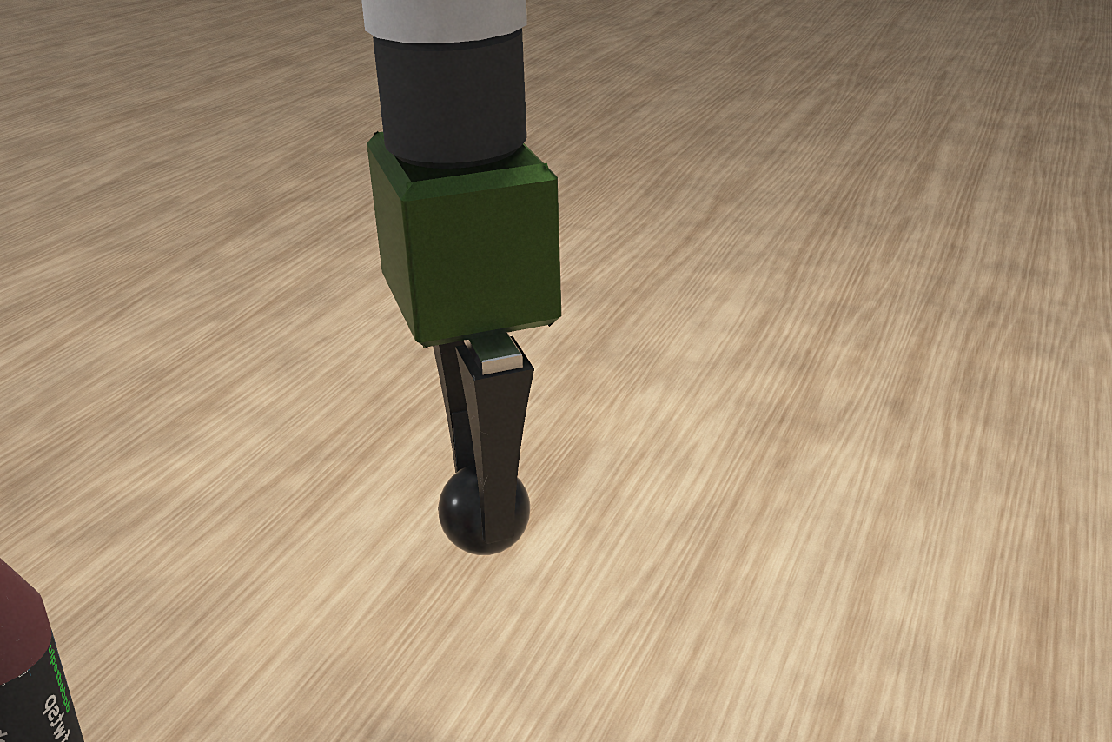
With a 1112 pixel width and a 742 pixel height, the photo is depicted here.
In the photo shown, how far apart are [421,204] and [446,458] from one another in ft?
1.513

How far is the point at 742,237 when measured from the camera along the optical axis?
3.901 feet

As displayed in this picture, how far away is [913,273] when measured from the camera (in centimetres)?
110.5

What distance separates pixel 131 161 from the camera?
1.426 m

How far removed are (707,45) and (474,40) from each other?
5.699ft

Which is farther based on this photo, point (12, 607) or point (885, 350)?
point (885, 350)

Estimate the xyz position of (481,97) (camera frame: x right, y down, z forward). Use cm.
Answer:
(-2.5, -9.1, 36.8)

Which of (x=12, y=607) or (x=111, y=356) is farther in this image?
(x=111, y=356)

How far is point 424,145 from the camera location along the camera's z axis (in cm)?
37.4

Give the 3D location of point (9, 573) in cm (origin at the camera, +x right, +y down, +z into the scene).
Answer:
(-23.8, 8.8, 48.4)

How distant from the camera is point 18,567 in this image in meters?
0.704

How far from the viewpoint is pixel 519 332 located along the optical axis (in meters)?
0.993

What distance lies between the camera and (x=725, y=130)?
1.535 metres

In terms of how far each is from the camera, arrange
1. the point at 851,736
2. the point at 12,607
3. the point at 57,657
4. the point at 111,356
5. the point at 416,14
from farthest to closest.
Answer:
the point at 111,356
the point at 851,736
the point at 57,657
the point at 12,607
the point at 416,14

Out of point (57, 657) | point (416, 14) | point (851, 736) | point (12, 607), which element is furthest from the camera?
point (851, 736)

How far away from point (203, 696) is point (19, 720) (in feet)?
0.416

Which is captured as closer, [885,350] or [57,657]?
[57,657]

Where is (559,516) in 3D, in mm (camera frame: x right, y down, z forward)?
(2, 98, 750)

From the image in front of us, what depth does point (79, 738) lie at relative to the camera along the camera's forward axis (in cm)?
53.1

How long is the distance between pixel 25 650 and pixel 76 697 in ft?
0.460

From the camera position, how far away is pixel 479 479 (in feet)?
1.447

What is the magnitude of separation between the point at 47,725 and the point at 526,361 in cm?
29.2
